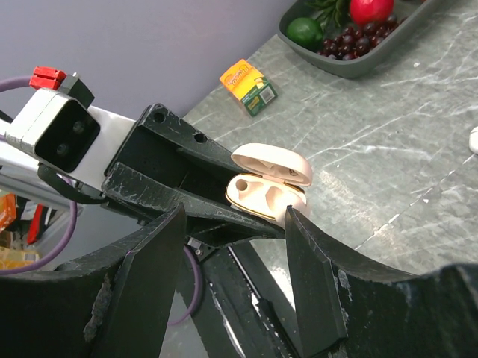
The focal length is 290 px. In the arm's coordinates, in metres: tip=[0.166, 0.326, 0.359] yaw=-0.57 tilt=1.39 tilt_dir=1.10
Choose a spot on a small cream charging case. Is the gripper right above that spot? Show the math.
Small cream charging case: pixel (264, 193)
Where the gripper would land: (267, 235)
Offset right in the picture: about 0.005 m
Offset up in the picture: about 0.021 m
Picture right, in the arm's axes = (cos(yaw), sin(yaw)) = (cos(-0.57), sin(-0.57)) = (0.842, -0.540)
Picture up, in the arm's axes = (-sin(yaw), cos(yaw)) = (0.540, 0.842)
Move = offset right * picture right + offset up * picture up = 0.005 * (0.842, -0.540) + 0.021 * (0.540, 0.842) = (0.016, 0.015) m
Goal = tip + move = (0.166, 0.326) + (0.016, 0.015) = (0.182, 0.341) m
Distance to move = sqrt(0.016^2 + 0.015^2) = 0.022 m
Lined up (within 0.02 m)? 0.022 >= 0.02, so no
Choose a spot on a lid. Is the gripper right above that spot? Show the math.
Lid: pixel (264, 159)
Where the gripper would land: (267, 235)
Offset right in the picture: about 0.013 m
Offset up in the picture: about 0.036 m
Picture right, in the arm's axes = (cos(yaw), sin(yaw)) = (cos(-0.57), sin(-0.57)) = (0.842, -0.540)
Picture up, in the arm's axes = (-sin(yaw), cos(yaw)) = (0.540, 0.842)
Move = offset right * picture right + offset up * picture up = 0.013 * (0.842, -0.540) + 0.036 * (0.540, 0.842) = (0.030, 0.023) m
Goal = tip + move = (0.166, 0.326) + (0.030, 0.023) = (0.196, 0.349) m
Distance to move = sqrt(0.030^2 + 0.023^2) = 0.038 m
Lined up (within 0.02 m)? 0.038 >= 0.02, so no
